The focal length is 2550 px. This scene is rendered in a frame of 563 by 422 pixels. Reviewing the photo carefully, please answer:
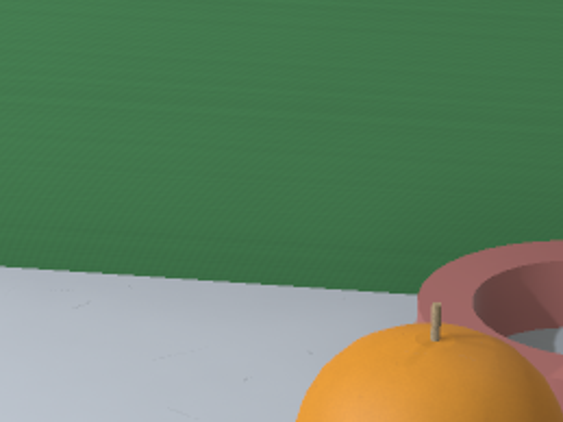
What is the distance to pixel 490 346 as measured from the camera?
66.9 centimetres

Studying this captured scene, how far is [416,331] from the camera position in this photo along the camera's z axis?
673 millimetres

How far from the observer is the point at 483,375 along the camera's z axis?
0.657 m

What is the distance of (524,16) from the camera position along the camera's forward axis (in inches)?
32.52

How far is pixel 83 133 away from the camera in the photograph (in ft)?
2.823

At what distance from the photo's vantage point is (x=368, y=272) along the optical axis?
86.6 cm

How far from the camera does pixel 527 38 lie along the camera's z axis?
82.9 cm
